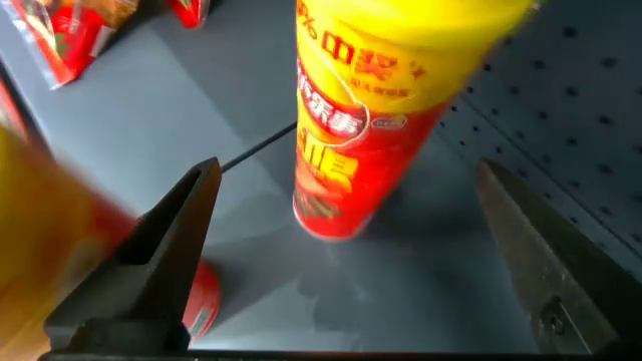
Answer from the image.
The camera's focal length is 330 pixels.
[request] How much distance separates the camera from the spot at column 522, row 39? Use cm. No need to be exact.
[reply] 22 cm or so.
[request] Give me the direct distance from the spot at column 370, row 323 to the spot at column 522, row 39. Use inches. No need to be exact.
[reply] Close to 9 in.
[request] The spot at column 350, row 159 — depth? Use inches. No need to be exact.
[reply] Somewhere near 5 in.
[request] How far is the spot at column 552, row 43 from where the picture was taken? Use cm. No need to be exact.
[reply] Maybe 20 cm.
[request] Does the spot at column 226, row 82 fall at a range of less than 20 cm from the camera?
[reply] Nope.
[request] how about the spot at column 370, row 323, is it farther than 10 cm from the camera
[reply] Yep.
